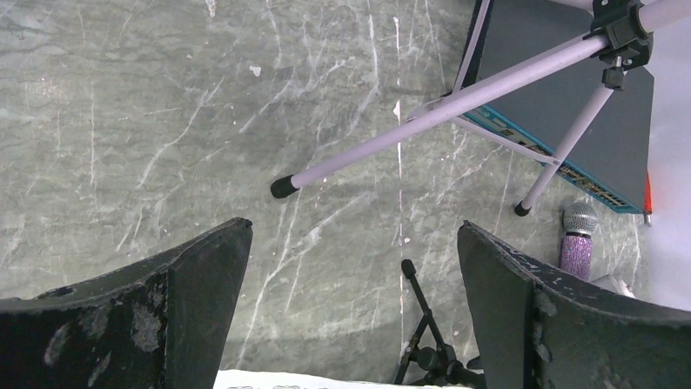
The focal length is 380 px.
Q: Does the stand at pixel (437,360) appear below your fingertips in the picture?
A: Yes.
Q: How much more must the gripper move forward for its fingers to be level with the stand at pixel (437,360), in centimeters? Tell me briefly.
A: Approx. 3.0 cm.
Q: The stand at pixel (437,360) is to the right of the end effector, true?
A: yes
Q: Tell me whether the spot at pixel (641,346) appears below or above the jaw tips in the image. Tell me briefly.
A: In the image, the spot at pixel (641,346) is below the jaw tips.
